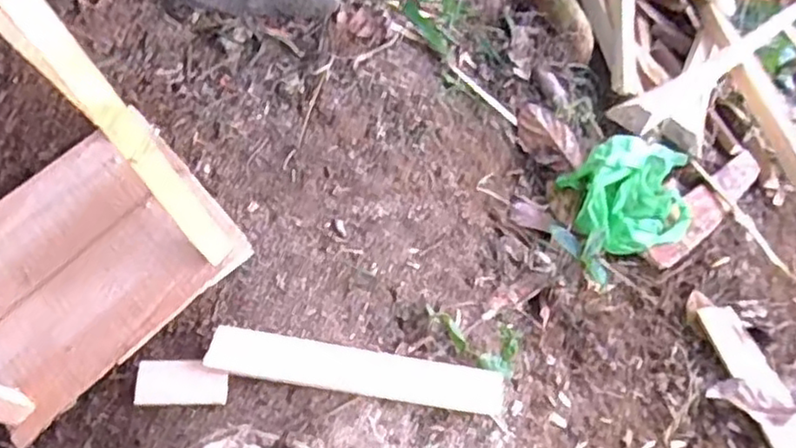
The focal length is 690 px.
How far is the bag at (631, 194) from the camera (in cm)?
83.4
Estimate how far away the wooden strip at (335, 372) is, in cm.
58.7
